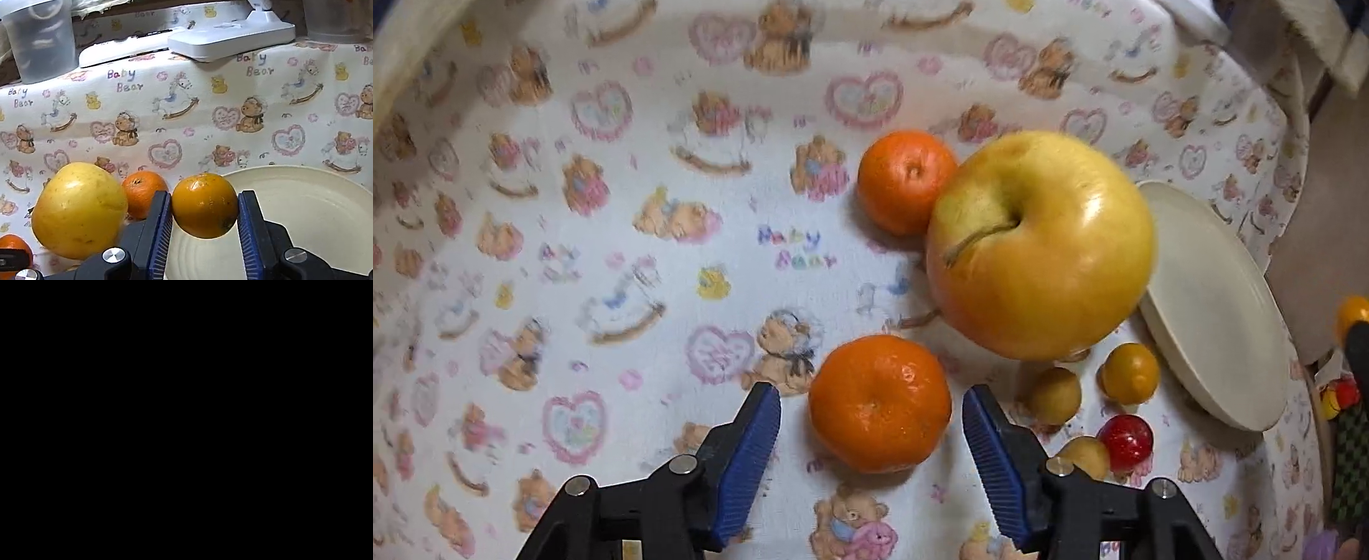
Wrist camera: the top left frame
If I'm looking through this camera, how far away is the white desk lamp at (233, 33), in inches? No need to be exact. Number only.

11

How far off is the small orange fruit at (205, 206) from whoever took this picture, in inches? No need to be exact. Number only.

4

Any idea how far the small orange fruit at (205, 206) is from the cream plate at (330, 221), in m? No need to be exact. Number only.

0.18

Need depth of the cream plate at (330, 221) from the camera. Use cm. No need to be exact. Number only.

24

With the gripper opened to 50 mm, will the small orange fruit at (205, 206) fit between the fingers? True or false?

true

